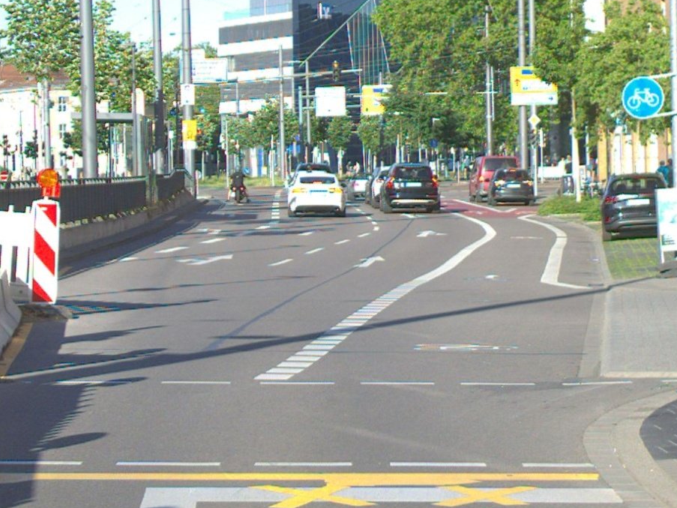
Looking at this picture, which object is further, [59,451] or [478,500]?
[59,451]

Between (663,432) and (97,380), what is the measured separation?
507cm

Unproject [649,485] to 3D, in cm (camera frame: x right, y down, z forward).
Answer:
(152, 112, 1259)

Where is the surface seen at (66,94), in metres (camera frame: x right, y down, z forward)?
(-5.68, -3.31, 53.50)

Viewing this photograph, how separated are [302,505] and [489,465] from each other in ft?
6.40

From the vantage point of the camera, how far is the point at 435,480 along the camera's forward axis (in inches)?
498

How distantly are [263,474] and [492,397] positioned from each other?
464cm

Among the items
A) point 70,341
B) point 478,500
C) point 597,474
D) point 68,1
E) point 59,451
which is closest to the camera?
point 478,500

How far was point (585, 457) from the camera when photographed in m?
13.8

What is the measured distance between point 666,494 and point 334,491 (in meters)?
1.56

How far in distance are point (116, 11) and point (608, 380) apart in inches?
1869

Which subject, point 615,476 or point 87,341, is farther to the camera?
point 87,341

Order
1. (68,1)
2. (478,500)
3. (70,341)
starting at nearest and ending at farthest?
1. (478,500)
2. (70,341)
3. (68,1)

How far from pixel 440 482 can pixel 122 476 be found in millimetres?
1589

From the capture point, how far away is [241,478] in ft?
41.5

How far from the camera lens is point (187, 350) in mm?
21775

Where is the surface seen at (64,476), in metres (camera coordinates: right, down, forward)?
(-1.34, 1.08, 12.58)

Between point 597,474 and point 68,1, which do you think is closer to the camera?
point 597,474

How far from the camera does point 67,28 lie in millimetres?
52882

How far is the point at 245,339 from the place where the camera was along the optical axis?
23.1 m

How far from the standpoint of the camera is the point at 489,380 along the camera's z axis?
740 inches

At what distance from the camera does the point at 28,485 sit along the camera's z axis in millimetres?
12353

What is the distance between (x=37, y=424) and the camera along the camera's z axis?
50.3 feet
